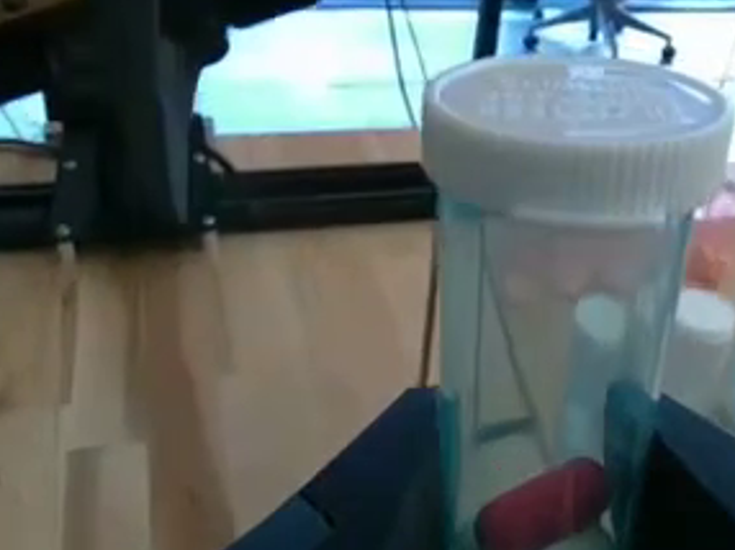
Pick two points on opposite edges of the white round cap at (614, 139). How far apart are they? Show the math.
Real span ≈ 2.7 cm
Endpoints: (422, 130), (728, 145)
Span in the image = √((728 - 422)² + (145 - 130)²) = 306 px
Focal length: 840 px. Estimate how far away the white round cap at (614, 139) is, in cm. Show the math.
Distance = focal length · real span / span in the image = 840 · 2.7 / 306 = 7.4 cm
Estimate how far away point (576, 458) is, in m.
0.08
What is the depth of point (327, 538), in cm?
6.6
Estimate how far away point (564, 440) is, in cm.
8.2
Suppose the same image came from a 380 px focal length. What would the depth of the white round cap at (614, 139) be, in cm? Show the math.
Distance = focal length · real span / span in the image = 380 · 2.7 / 306 = 3.4 cm
